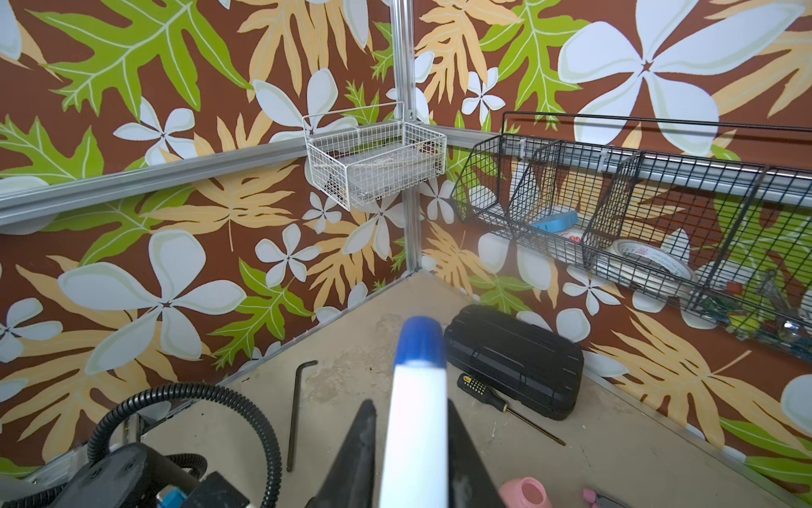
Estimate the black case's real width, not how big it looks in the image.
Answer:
14.4 cm.
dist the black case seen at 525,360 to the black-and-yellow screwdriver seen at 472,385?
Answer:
10.7 cm.
